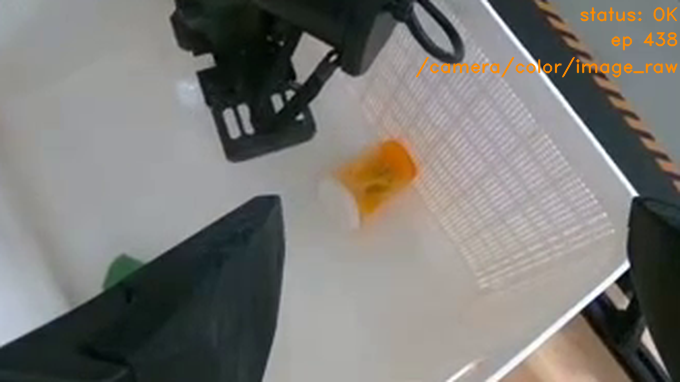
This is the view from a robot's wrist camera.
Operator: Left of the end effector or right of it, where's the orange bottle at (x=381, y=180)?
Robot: left
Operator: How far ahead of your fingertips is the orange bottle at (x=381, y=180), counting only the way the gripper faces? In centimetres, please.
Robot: 37.9 cm
